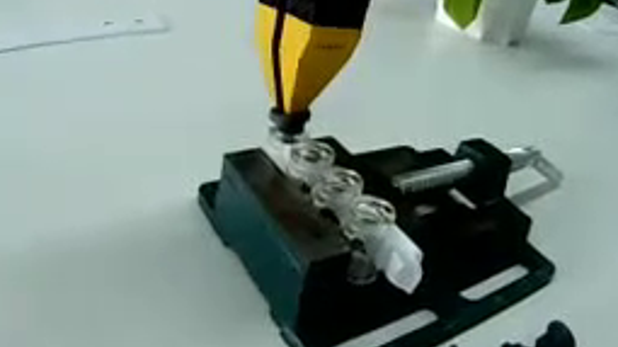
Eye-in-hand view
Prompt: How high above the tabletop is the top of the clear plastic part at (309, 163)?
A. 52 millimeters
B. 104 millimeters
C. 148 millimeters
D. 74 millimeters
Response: A.

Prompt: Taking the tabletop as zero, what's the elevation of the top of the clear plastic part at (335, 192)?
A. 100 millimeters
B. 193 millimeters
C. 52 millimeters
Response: C.

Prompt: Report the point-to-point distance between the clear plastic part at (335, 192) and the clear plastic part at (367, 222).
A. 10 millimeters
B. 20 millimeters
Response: B.

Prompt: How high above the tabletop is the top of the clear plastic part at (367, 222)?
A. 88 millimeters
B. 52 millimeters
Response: B.

